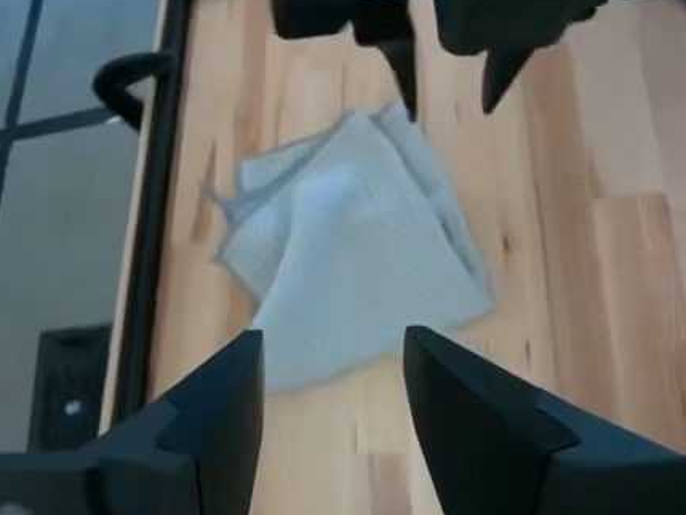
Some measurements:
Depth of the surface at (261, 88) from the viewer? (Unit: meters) It's about 0.500 m away.
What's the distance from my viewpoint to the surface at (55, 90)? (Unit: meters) 1.877 m or so.
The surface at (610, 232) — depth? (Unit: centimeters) It's 37.8 cm away.
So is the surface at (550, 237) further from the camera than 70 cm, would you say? No
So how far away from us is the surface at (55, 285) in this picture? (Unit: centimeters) Maybe 158.0 cm.
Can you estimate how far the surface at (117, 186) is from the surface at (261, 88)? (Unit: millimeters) It comes to 1315 mm.
